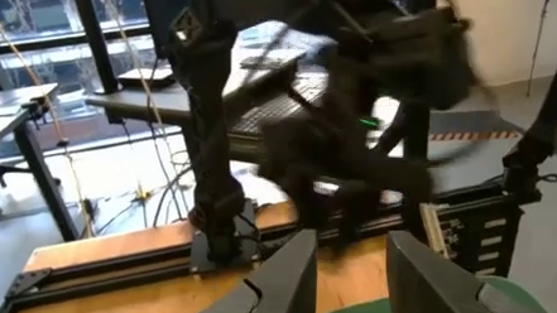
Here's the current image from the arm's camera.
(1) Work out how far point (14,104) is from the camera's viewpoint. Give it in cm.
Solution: 213.2 cm from the camera.
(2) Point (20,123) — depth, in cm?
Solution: 196.5 cm, roughly.
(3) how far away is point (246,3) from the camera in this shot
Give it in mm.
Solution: 471 mm or so.
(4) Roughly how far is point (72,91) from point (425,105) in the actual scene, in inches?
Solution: Roughly 136.4 in.
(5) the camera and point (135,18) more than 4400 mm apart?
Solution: No.
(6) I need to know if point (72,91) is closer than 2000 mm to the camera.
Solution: No.
